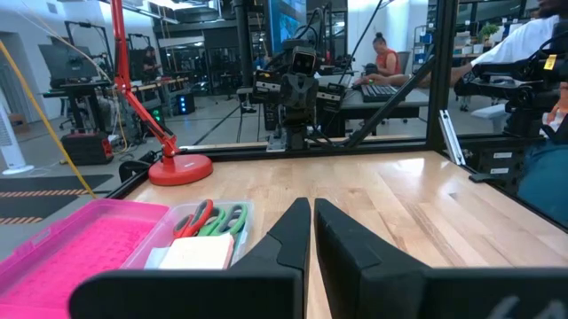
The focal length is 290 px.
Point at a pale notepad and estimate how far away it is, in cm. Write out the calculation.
Location: (204, 252)
Opposite edges: (168, 251), (232, 251)
Size in the image = 232 - 168 = 64 px
Real size ≈ 7.6 cm
Distance from the camera = focal length × real size / size in the image = 290 × 7.6 / 64 = 34.4 cm
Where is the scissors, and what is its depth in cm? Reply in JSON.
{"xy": [192, 222], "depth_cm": 40.5}
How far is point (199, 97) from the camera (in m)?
5.48
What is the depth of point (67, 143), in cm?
351.0
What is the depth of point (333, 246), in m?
0.08
